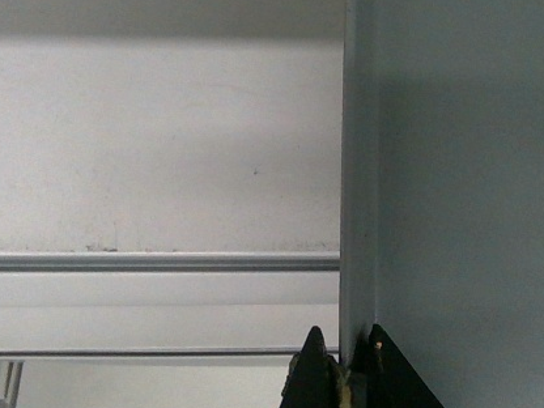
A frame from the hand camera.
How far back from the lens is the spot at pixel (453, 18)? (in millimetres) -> 118
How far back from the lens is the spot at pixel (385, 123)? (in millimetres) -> 117
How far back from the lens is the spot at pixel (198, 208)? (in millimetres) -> 251
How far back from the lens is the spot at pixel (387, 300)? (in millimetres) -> 104
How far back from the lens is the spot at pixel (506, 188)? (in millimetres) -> 110
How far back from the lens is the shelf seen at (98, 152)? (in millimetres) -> 263
